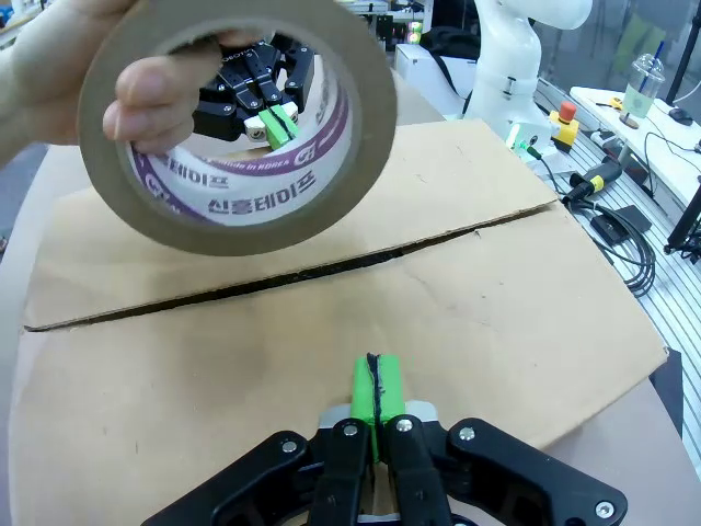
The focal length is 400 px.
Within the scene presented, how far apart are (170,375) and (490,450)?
0.446 ft

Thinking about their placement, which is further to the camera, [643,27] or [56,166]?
[643,27]

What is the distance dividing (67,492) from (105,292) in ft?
0.355

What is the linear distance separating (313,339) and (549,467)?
12.0cm

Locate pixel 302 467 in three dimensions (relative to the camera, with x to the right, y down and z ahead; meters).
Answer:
(-0.011, 0.050, 0.090)

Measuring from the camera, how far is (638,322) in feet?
0.602

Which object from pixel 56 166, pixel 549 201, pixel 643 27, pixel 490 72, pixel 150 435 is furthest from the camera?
pixel 643 27

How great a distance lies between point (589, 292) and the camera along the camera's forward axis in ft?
0.649

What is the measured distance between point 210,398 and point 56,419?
0.265 feet

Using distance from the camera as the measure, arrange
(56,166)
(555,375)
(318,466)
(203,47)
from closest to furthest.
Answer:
(318,466) → (203,47) → (555,375) → (56,166)

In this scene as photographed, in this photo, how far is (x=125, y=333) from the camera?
0.172 m

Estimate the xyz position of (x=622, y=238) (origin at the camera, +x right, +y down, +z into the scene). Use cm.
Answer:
(48.0, -5.2, 57.8)

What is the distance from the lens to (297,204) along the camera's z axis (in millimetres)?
167

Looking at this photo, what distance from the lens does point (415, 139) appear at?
0.286 metres

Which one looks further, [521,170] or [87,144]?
[521,170]

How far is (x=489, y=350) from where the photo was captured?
0.575 ft

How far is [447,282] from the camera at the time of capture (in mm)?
201

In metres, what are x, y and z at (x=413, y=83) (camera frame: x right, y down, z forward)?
(0.319, -0.900, 1.784)

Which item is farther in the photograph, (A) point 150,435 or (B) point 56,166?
(B) point 56,166

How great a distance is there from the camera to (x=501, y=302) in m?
0.193

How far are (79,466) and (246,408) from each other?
83 millimetres

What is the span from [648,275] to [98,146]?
0.690 metres

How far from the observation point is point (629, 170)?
74.1cm
